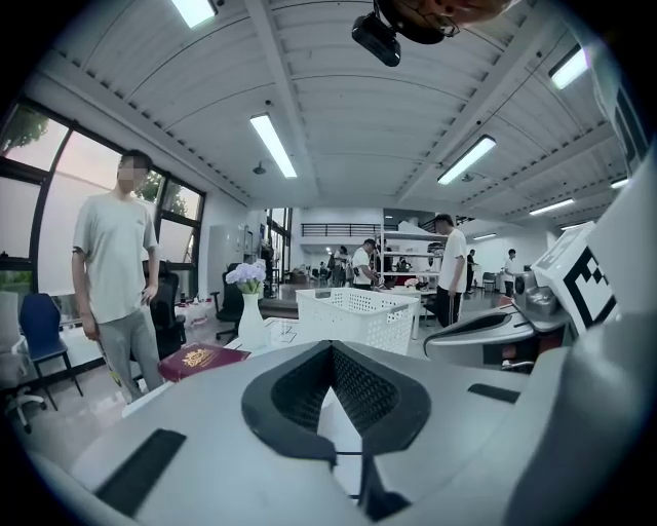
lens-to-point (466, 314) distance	3.0 metres
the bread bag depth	No bread bag visible
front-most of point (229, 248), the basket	The basket
